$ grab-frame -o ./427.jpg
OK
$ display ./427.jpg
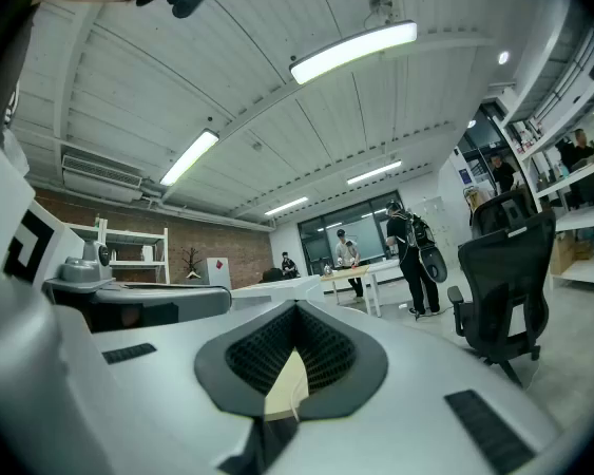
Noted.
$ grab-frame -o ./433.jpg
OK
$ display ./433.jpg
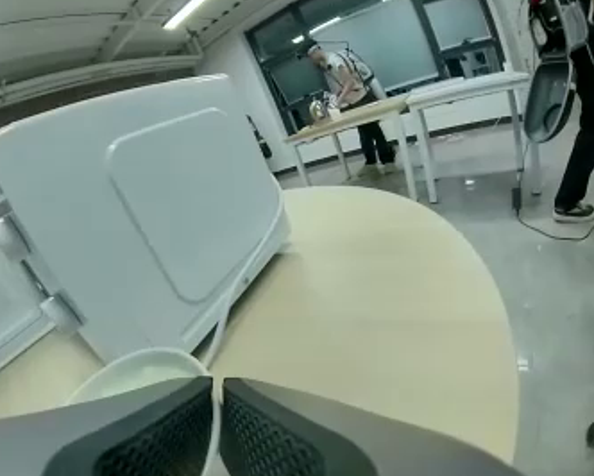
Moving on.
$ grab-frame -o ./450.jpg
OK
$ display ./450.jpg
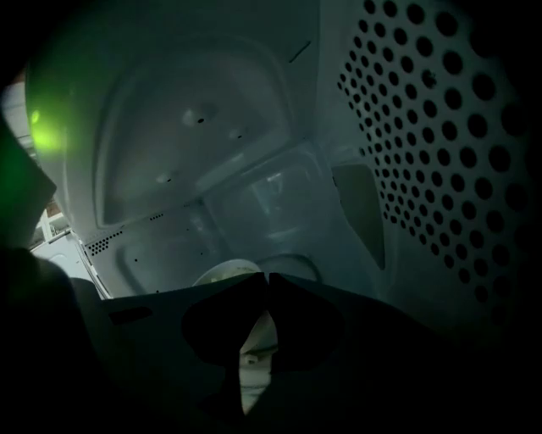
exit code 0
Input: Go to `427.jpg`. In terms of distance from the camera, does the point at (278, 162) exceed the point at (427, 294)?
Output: Yep.
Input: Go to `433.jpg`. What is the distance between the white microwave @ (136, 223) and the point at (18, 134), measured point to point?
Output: Roughly 0.11 meters.
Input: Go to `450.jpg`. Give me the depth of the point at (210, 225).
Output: Roughly 0.34 meters.
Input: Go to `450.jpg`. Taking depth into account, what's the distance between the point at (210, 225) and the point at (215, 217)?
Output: Roughly 0.03 meters.
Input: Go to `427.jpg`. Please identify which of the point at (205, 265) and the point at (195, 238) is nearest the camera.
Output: The point at (205, 265).
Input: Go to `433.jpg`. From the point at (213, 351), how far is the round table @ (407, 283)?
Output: Roughly 0.20 meters.
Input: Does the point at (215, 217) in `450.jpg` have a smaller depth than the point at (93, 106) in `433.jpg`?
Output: Nope.
